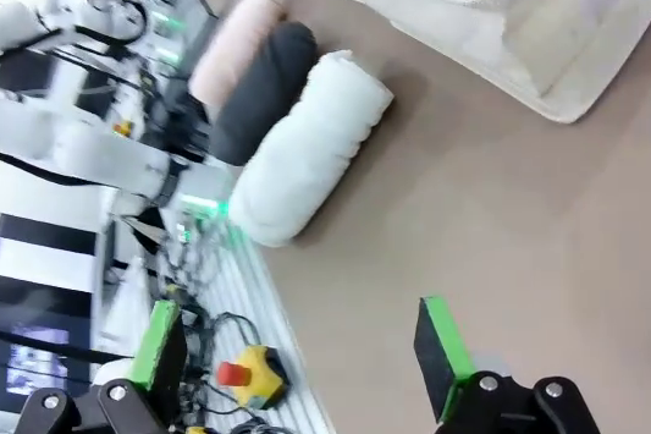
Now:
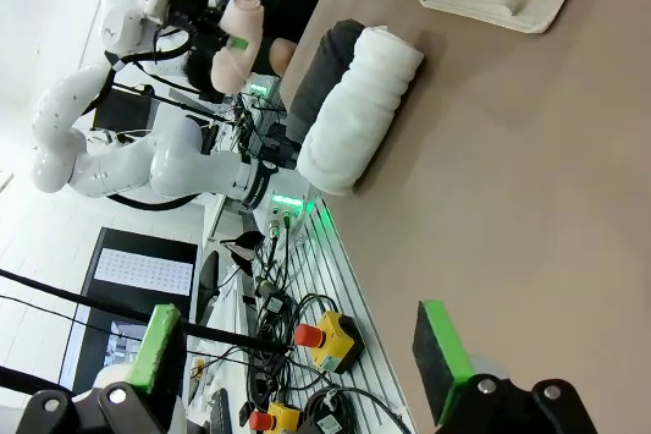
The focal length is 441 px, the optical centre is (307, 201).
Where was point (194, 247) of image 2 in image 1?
[93, 235]
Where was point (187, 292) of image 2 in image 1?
[88, 289]
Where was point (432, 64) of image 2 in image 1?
[404, 109]
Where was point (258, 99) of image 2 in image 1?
[166, 66]
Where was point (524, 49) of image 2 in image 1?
[539, 135]
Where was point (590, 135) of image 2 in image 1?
[615, 279]
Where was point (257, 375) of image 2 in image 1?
hidden
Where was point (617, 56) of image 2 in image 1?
out of view
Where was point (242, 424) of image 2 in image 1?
out of view
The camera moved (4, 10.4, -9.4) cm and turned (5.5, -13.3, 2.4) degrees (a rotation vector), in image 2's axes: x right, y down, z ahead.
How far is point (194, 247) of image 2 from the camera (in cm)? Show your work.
Match in image 1: (93, 235)
Lens distortion: too large to triangulate
Estimated depth ≈ 151.2 cm
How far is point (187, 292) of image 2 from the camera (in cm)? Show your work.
Match in image 1: (88, 289)
Lens distortion: too large to triangulate
Estimated depth ≈ 136.2 cm
